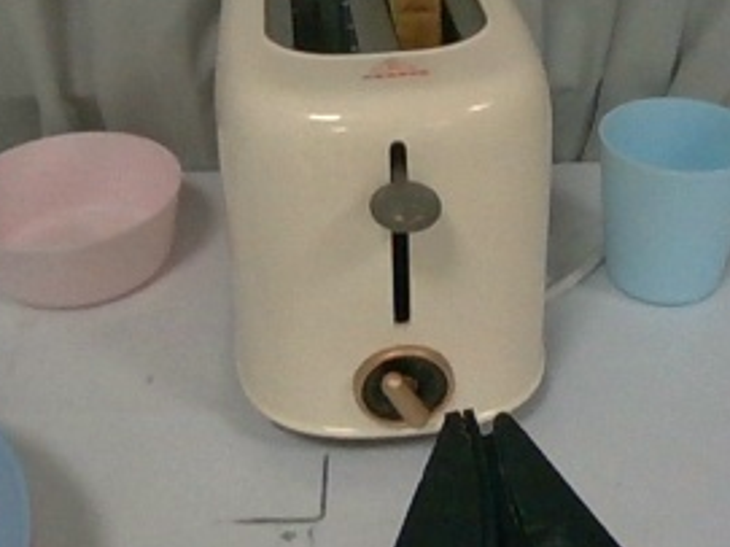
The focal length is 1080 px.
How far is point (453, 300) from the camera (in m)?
0.410
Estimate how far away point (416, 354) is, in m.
0.412
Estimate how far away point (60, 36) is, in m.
0.588
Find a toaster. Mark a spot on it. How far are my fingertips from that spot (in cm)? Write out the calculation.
Where the fingertips would meet: at (432, 434), depth: about 10.0 cm
Toaster: at (386, 168), depth: about 37.9 cm
Forward = object depth - fingertip depth = 37.9 - 10.0 = 27.9 cm
Right of the fingertips: about 0.5 cm
Down from the fingertips: about -3.1 cm
Total distance = sqrt(forward^2 + right^2 + down^2) = sqrt(27.9^2 + 0.5^2 + (-3.1)^2) = 28.1 cm
